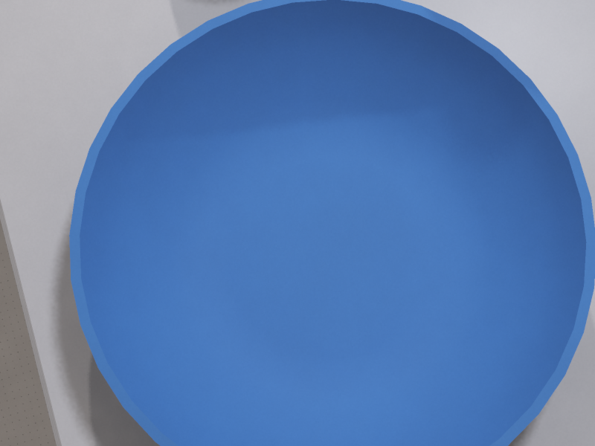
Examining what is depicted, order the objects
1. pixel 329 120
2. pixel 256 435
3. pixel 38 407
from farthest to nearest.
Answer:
pixel 38 407, pixel 329 120, pixel 256 435

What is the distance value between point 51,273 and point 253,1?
0.111m

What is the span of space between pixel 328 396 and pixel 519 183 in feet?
0.286

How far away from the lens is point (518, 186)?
0.336 meters

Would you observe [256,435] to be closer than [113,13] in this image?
Yes

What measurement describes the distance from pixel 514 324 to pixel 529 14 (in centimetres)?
10.5

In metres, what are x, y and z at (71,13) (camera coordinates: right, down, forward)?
(-0.075, -0.069, 0.364)

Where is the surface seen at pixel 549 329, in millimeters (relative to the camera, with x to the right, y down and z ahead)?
(73, 31, 320)

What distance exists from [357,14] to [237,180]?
64 millimetres

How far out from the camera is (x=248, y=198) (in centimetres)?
34.8

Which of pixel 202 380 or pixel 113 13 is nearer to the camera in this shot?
pixel 202 380

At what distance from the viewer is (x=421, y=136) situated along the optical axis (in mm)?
348

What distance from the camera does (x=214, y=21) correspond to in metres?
0.330

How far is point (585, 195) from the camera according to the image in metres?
0.319

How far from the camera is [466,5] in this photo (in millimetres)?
364

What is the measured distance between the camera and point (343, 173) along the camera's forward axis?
1.146 feet

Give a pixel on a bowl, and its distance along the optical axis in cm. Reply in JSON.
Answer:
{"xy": [332, 234], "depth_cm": 34.6}

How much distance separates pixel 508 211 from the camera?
0.338 m
